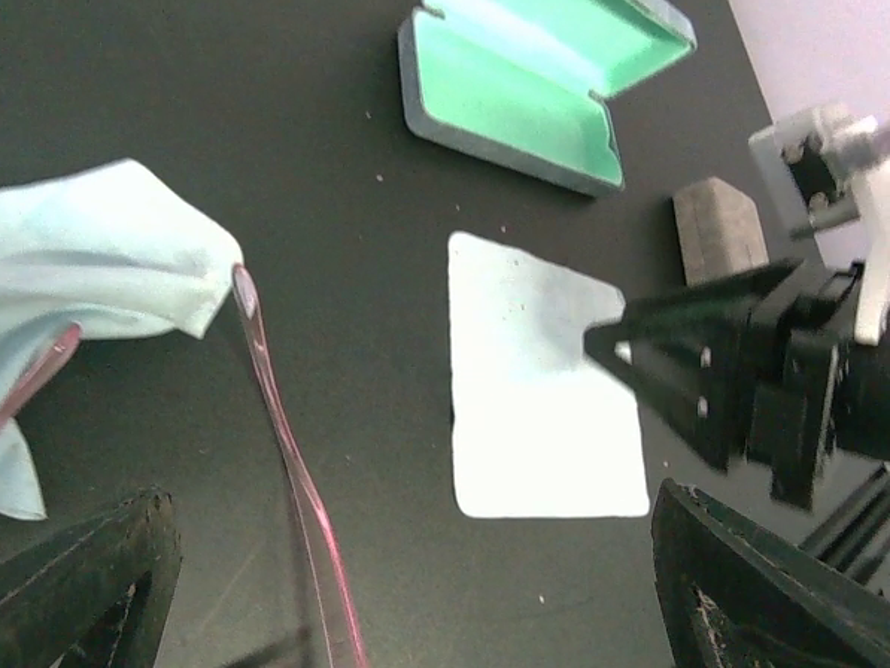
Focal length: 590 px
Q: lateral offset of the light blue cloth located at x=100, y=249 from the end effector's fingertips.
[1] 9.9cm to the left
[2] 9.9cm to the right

[1] 9.9cm to the left

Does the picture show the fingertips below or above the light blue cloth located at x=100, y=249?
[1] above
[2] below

[2] below

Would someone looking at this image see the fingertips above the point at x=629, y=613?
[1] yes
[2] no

[1] yes

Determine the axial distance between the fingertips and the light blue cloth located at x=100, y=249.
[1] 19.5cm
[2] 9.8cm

[2] 9.8cm

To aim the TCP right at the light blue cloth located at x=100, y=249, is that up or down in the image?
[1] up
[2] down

[1] up

